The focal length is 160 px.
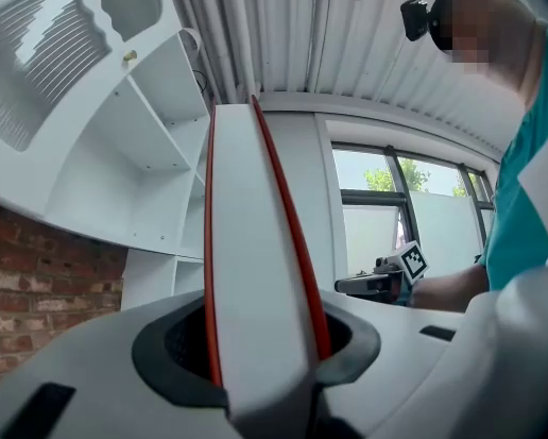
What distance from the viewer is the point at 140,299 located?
1.365 ft

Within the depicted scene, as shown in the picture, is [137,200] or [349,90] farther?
[349,90]

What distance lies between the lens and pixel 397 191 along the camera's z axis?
160.3 centimetres

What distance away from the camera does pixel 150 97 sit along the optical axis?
0.473 metres

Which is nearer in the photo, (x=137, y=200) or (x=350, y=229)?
(x=137, y=200)

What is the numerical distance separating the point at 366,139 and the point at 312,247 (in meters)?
1.532

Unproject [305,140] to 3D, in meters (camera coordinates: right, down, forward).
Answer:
(0.298, -0.717, 1.375)

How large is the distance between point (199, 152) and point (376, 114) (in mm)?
1877

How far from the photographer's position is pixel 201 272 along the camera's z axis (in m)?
0.707

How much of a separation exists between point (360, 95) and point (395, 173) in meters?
0.975

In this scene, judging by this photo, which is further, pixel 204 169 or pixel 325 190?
pixel 325 190

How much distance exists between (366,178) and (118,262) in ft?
7.184

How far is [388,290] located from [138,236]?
0.745 metres

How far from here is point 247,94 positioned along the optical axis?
1.070 metres

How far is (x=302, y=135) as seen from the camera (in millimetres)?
1395

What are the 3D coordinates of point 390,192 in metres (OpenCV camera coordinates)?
(1.270, -0.274, 1.560)

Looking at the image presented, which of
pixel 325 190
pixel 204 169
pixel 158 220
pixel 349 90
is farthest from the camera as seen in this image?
pixel 349 90

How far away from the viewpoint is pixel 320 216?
116.5 centimetres

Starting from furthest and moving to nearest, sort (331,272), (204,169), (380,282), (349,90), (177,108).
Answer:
(349,90) → (331,272) → (204,169) → (177,108) → (380,282)

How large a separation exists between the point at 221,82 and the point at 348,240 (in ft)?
6.420

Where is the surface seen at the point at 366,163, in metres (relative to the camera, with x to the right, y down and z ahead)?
(1.126, -0.659, 1.749)

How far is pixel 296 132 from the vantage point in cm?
140.5

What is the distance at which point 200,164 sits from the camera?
877mm
